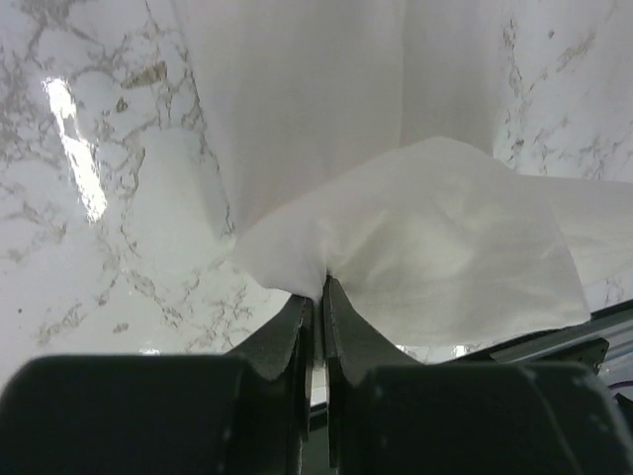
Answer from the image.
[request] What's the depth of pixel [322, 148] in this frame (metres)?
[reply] 0.264 metres
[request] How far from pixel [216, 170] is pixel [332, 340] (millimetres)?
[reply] 185 millimetres
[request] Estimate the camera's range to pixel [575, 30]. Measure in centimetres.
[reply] 29.3 centimetres
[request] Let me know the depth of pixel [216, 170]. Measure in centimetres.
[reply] 24.6 centimetres
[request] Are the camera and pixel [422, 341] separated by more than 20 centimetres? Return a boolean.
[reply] false
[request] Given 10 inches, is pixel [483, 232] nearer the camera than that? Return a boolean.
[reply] true
